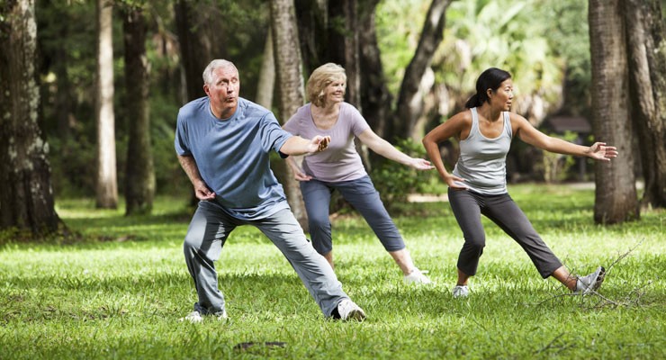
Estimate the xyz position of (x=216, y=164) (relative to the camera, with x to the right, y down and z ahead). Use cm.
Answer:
(-85, -12, 1436)

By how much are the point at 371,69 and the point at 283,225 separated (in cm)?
3347

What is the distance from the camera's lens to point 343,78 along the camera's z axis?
1805 cm

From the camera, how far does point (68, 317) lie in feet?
52.8

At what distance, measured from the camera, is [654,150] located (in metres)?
37.2

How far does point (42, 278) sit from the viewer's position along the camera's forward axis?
2181cm

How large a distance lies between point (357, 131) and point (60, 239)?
1649 centimetres

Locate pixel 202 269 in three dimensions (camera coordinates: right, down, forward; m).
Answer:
(-0.99, 0.68, 14.84)

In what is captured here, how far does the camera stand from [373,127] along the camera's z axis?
4619 cm

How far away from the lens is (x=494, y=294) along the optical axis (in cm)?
1702

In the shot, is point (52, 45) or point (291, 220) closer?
point (291, 220)

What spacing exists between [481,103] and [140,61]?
119 ft

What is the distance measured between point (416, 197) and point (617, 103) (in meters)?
27.2

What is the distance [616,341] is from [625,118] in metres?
19.0

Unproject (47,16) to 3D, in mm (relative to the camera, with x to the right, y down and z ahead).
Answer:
(-10647, -6086, 73125)

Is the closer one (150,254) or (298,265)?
(298,265)

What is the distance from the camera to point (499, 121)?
16594 mm

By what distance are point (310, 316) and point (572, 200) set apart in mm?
37335

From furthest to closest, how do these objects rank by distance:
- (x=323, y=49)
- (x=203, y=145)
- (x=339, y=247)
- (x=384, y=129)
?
(x=384, y=129)
(x=323, y=49)
(x=339, y=247)
(x=203, y=145)

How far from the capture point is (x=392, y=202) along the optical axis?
142ft

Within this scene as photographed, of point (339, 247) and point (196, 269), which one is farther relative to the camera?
point (339, 247)

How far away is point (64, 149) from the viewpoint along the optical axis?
79.3 m

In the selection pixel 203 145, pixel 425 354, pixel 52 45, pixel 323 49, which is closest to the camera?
pixel 425 354
